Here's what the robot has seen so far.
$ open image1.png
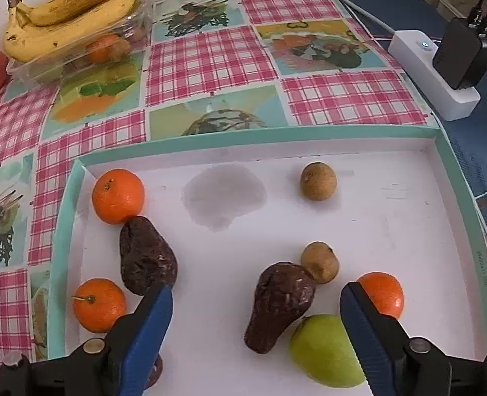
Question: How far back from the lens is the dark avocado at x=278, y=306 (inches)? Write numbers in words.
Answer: six inches

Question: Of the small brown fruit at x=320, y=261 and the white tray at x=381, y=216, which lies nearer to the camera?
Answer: the small brown fruit

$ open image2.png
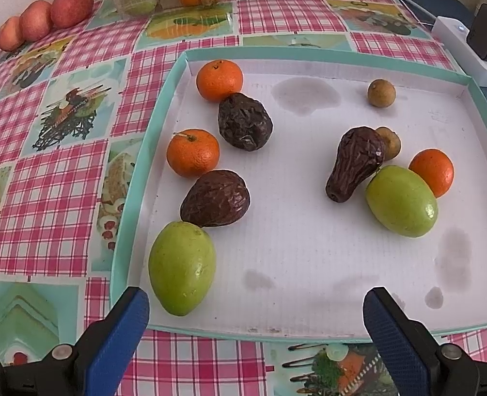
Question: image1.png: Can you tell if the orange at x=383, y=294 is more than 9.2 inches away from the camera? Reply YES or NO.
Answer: NO

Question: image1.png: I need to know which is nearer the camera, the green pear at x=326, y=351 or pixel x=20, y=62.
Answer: the green pear at x=326, y=351

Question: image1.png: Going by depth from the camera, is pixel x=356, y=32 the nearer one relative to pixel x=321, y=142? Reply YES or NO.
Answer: NO

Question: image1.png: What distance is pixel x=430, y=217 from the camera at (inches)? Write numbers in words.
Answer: eight inches

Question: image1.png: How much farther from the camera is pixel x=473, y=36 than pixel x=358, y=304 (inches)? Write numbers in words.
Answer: three inches

